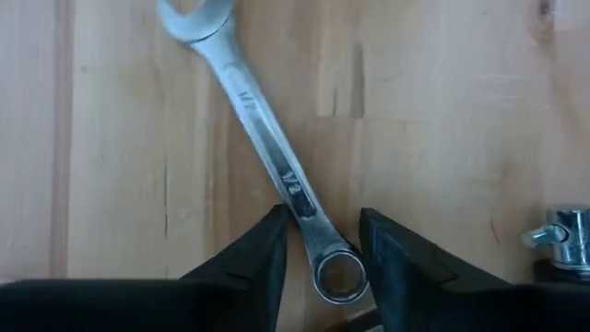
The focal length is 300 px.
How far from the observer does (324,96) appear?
99 millimetres

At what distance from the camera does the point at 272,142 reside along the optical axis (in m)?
0.098

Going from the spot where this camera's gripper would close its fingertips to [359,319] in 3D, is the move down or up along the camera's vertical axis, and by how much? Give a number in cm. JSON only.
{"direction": "down", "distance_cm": 3.5}

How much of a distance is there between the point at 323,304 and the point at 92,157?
92 millimetres

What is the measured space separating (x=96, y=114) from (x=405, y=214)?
0.109 meters

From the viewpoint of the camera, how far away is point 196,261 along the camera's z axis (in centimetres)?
10.2

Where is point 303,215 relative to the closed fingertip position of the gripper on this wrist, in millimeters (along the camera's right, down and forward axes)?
(-8, -3, -10)

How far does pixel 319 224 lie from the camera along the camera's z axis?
9.9 centimetres

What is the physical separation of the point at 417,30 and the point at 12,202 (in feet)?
0.478

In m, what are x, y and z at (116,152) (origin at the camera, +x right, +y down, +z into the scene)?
(-0.059, -0.005, 0.098)

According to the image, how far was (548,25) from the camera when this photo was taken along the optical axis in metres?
0.101

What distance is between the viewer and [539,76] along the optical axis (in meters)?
0.102

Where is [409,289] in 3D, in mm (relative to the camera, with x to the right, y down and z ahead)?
(26, 28, 69)

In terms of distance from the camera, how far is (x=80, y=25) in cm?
9.4

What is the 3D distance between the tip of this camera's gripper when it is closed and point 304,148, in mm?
28

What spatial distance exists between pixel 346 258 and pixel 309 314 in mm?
24

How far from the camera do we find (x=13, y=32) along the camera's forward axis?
92 mm

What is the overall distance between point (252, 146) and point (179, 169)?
0.025m

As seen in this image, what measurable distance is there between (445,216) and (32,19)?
150 millimetres

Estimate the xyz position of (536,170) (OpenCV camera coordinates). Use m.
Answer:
(0.085, 0.001, 0.105)

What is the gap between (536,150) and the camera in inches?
4.12

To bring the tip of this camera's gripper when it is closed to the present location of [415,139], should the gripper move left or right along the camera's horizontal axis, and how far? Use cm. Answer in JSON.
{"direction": "right", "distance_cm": 3.0}
